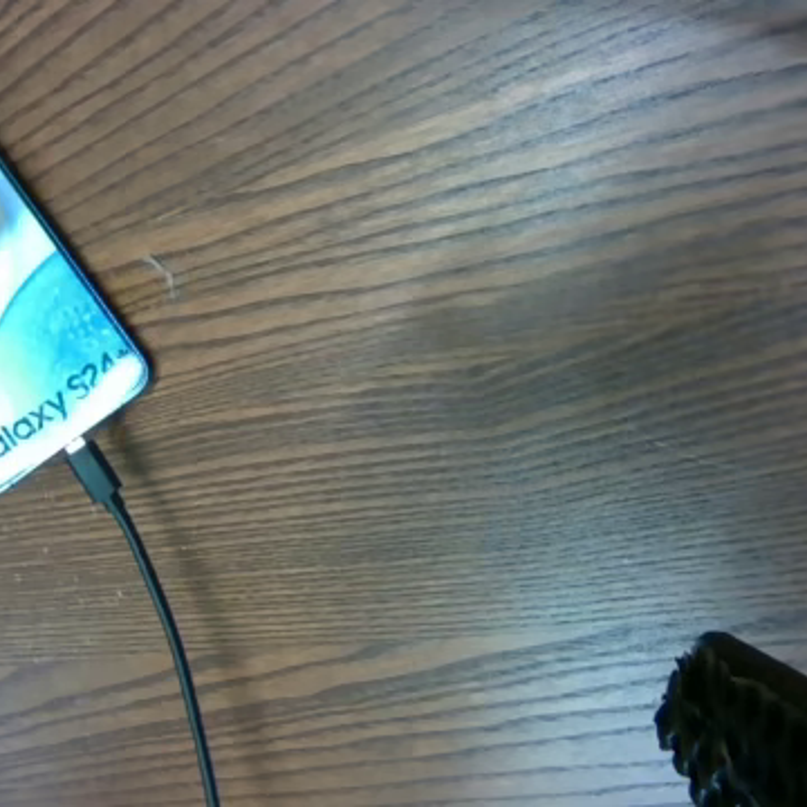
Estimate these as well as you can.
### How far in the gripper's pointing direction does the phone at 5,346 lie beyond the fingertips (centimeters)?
17.8 centimeters

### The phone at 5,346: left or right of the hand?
left

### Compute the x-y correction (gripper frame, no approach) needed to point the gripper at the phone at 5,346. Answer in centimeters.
left by 12.2 centimeters, then down by 2.1 centimeters

